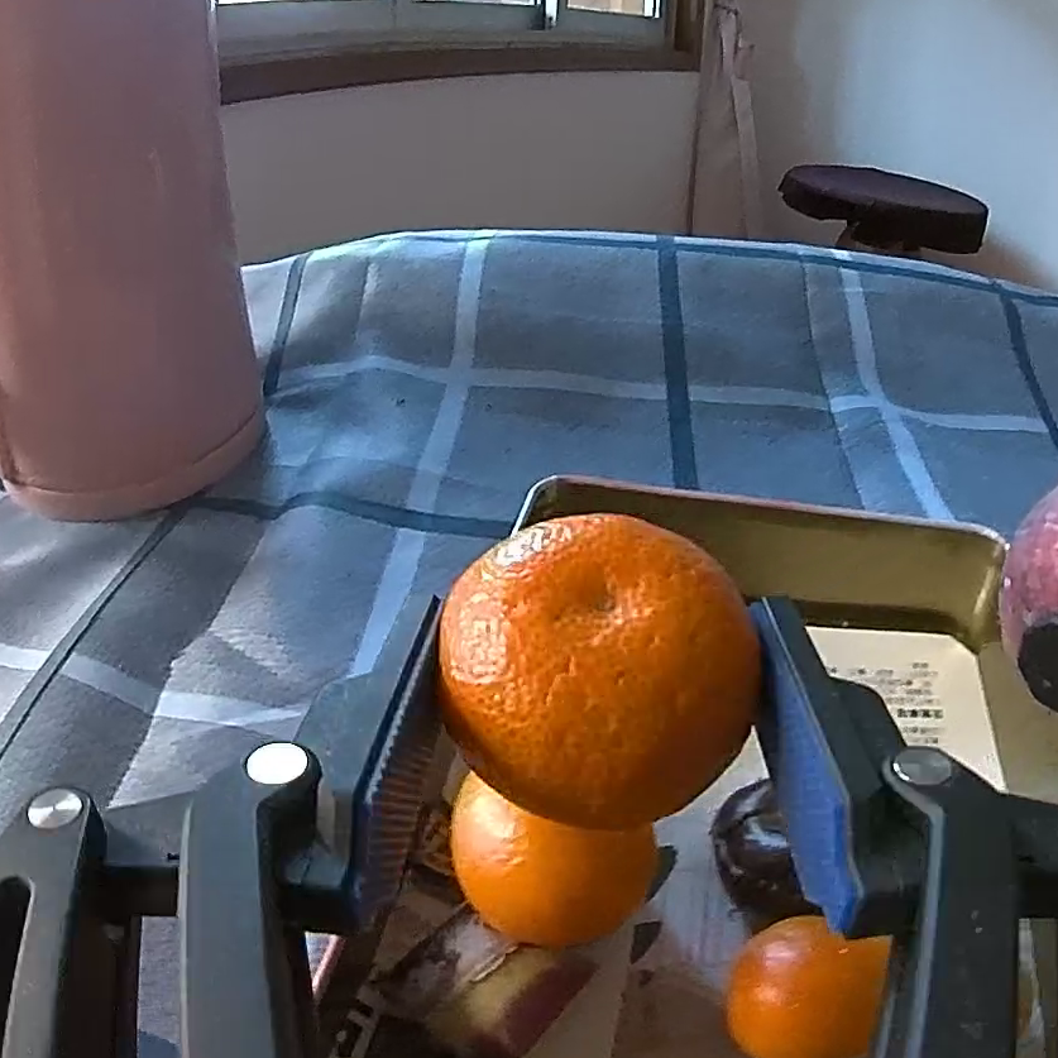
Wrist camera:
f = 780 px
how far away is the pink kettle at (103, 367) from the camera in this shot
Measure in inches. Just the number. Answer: 10.1
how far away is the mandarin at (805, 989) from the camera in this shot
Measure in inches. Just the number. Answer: 4.3
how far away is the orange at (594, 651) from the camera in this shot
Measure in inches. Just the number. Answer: 3.7
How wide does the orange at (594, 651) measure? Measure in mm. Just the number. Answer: 43
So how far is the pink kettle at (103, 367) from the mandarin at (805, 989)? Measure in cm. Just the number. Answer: 29.6
